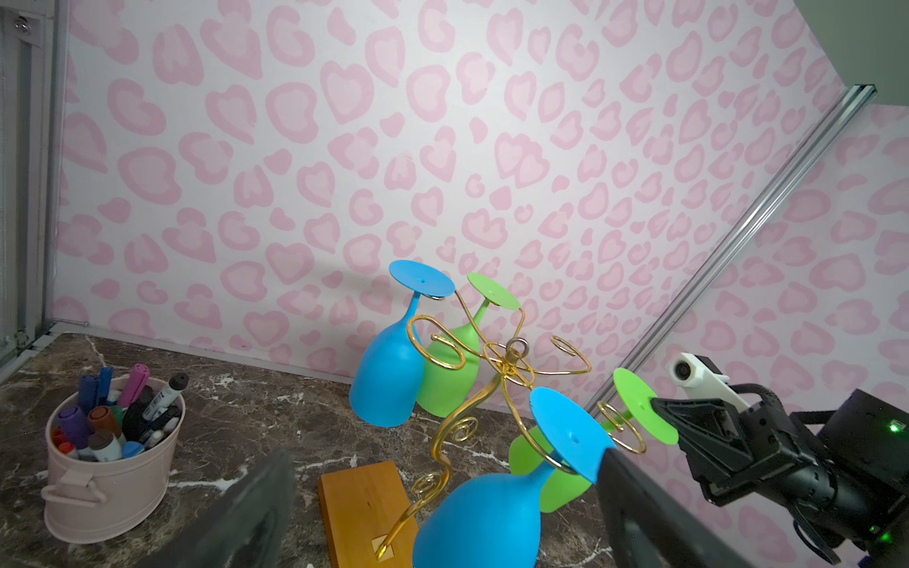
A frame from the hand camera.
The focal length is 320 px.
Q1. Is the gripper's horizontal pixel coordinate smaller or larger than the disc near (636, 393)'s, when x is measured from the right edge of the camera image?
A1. Larger

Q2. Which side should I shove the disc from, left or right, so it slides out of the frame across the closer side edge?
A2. Left

